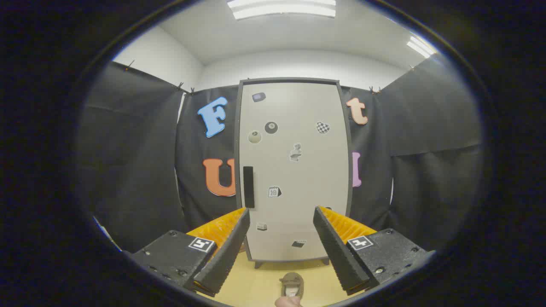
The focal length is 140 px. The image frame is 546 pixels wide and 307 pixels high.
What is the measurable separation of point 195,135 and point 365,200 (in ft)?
5.127

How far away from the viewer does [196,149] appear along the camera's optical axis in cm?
104.9

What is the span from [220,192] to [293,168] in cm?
78.8

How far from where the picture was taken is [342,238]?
78 millimetres

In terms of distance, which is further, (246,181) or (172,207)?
(172,207)

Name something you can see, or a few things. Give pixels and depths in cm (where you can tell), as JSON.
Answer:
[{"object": "yellow floor", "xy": [256, 281]}, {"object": "brownish shoe", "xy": [292, 285]}, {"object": "dark vertical handle", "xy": [248, 186], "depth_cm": 44.7}, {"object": "tall pale shoe cabinet", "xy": [294, 170], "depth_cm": 45.0}]

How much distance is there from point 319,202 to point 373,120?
3.232ft

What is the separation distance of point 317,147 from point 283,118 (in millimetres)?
165

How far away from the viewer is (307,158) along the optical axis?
45.1 cm

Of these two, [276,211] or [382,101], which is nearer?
[276,211]

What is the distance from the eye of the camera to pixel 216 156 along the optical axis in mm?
1027

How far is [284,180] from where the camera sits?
448mm

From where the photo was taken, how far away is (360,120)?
0.944 m

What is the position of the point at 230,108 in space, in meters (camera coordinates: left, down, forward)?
(0.395, -0.456, 1.071)

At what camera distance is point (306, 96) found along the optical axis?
0.476 m

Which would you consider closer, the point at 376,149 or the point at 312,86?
the point at 312,86

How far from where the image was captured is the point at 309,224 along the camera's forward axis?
1.392ft

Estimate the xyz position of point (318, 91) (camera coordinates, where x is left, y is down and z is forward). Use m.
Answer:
(-0.167, -0.293, 0.476)
